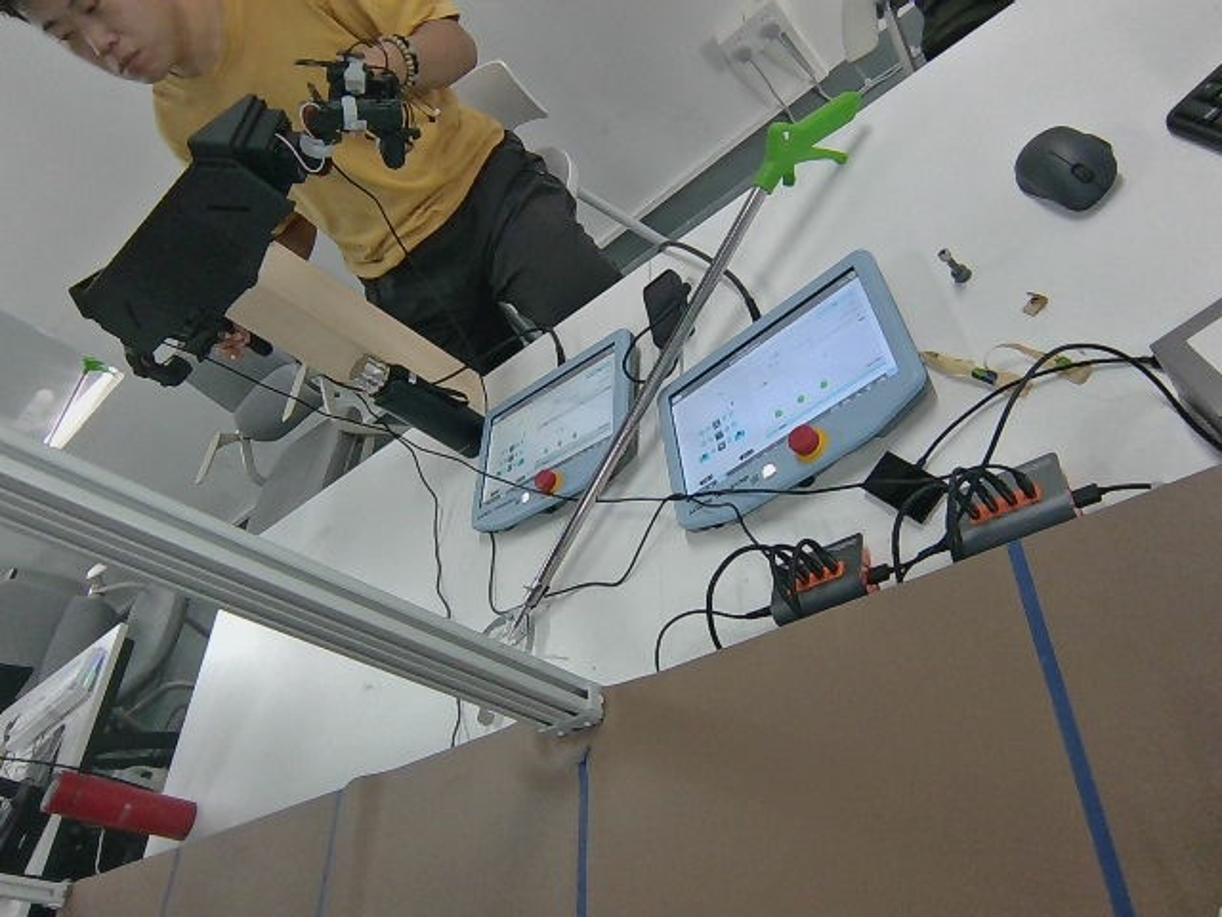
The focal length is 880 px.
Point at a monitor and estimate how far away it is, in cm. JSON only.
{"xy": [816, 381], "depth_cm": 89.4}
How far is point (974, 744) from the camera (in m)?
0.551
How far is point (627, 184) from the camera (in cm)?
259.6
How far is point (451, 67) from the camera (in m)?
1.452
